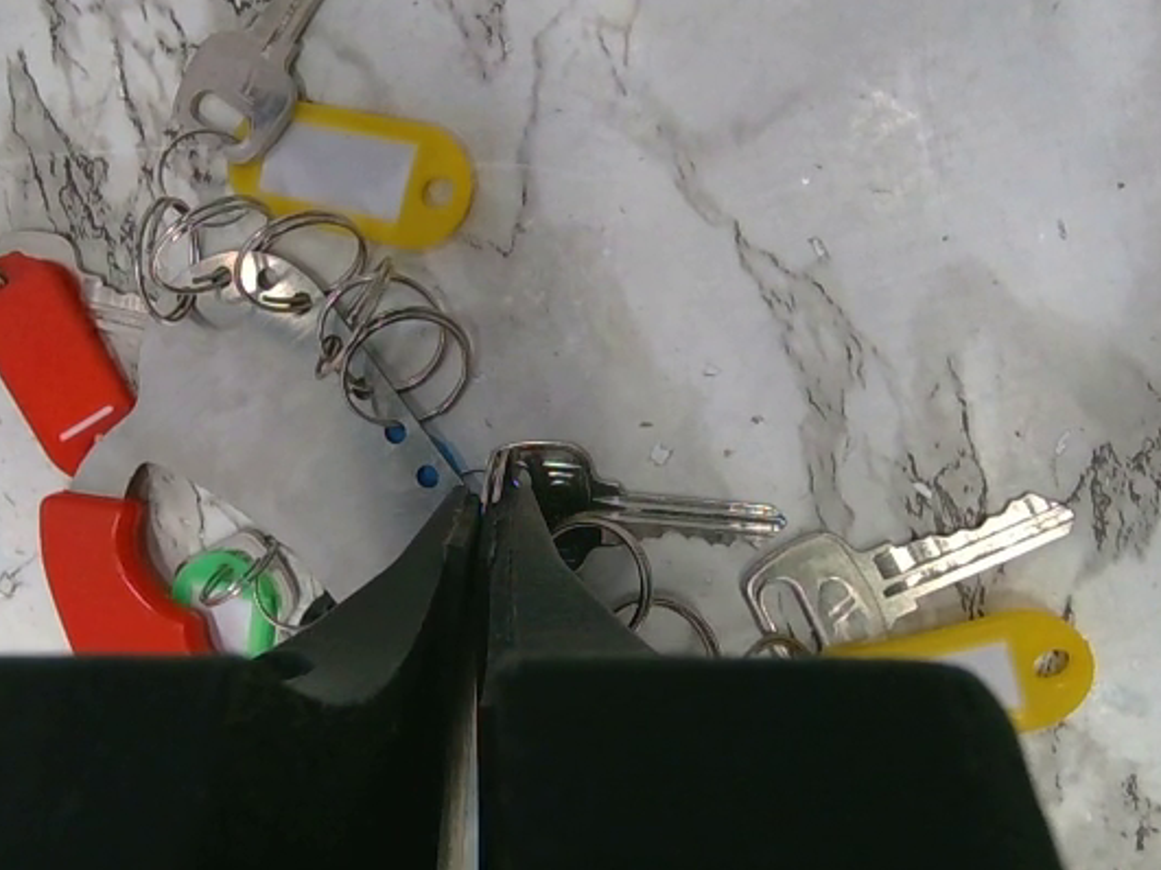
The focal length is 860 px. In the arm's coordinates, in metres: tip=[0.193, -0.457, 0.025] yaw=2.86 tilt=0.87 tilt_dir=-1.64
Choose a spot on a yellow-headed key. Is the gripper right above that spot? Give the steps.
Yellow-headed key: pixel (1030, 656)
Spot straight below the gripper: (502, 500)
Gap right in the image ≈ 0.088 m
Gap up in the image ≈ -0.023 m
Image right, in the arm's axes = (cos(yaw), sin(yaw)) = (cos(2.86), sin(2.86)) = (-0.961, 0.278)
Image up, in the arm's axes = (-sin(yaw), cos(yaw)) = (-0.278, -0.961)
Move = gap right * image right + gap up * image up = 0.088 * (-0.961, 0.278) + (-0.023) * (-0.278, -0.961) = (-0.078, 0.047) m
New position = tip + move = (0.193, -0.457) + (-0.078, 0.047) = (0.115, -0.410) m
Length of the move = sqrt((-0.078)^2 + 0.047^2) = 0.091 m
Lined up (within 0.02 m)? 0.091 >= 0.02, so no
